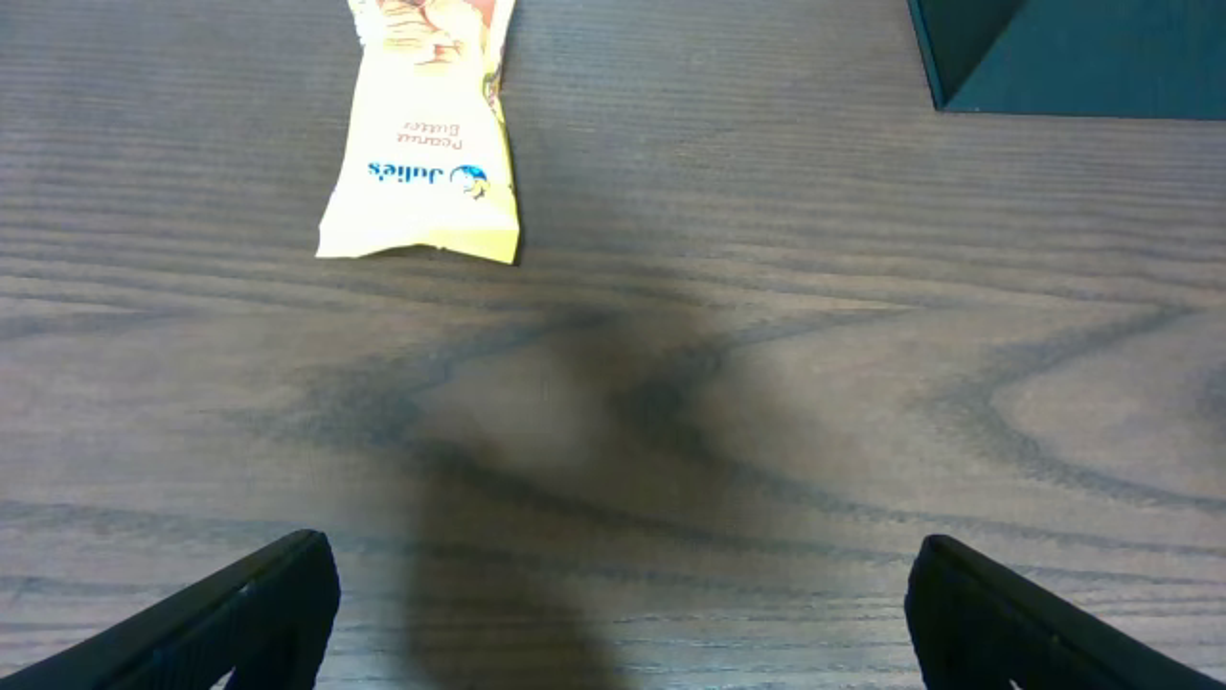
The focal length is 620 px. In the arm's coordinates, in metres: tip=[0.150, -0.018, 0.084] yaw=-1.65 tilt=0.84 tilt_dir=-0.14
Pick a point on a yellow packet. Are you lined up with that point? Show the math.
Yellow packet: at (424, 192)
Where the gripper would land, going straight down: (589, 580)
Offset right in the image ≈ -0.059 m
Offset up in the image ≈ 0.120 m
Image right, in the arm's axes = (cos(yaw), sin(yaw)) = (cos(-1.65), sin(-1.65)) = (-0.079, -0.997)
Image up, in the arm's axes = (-sin(yaw), cos(yaw)) = (0.997, -0.079)
Move = offset right × image right + offset up × image up = -0.059 × (-0.079, -0.997) + 0.120 × (0.997, -0.079) = (0.124, 0.049) m
Goal = tip + move = (0.150, -0.018) + (0.124, 0.049) = (0.274, 0.031) m
Distance to move = √(0.124² + 0.049²) = 0.133 m
Lined up (within 0.02 m)? 0.133 ≥ 0.02, so no
